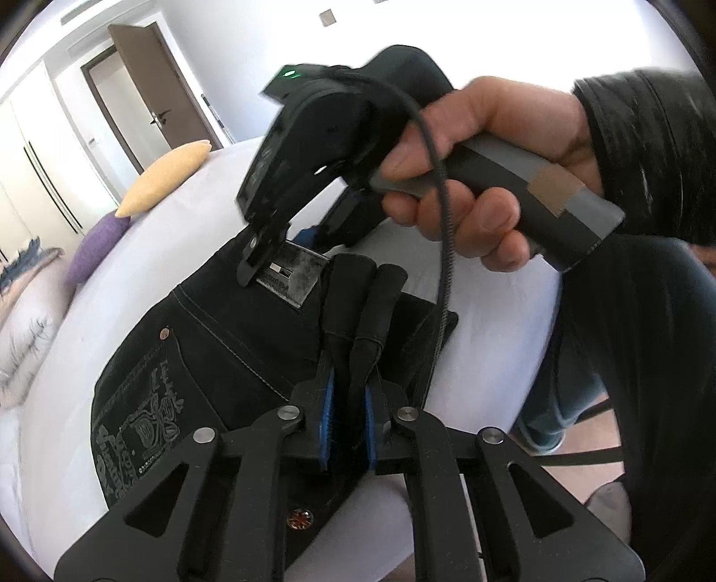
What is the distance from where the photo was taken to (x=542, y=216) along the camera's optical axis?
99mm

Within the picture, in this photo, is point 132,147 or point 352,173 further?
point 132,147

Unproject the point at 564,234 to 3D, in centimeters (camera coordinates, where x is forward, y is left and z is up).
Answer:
(9.3, -9.3, 2.3)

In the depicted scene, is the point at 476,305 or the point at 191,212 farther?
the point at 191,212

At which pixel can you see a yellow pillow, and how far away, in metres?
(166,179), 0.755 metres

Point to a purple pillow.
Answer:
(96, 246)

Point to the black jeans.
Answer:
(215, 358)

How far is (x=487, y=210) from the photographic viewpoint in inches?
4.24

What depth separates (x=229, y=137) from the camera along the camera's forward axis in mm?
2536

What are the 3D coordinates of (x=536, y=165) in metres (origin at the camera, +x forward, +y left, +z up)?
(0.098, -0.087, 0.057)

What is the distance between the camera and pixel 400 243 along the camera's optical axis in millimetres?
227

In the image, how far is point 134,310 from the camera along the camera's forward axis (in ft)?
1.167

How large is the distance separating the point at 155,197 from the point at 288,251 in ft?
2.900

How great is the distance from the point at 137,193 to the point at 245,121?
183.4 cm

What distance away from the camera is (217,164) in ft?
2.486

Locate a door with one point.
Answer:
[148, 85]

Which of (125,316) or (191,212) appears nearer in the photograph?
(125,316)

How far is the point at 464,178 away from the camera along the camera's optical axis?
11.9 centimetres

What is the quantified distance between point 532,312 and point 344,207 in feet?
0.505

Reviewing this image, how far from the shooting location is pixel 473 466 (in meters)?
0.063

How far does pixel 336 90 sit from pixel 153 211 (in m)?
0.985

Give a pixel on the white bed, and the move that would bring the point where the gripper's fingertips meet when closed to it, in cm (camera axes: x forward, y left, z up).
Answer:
(492, 323), offset (2.7, -9.0, 1.3)
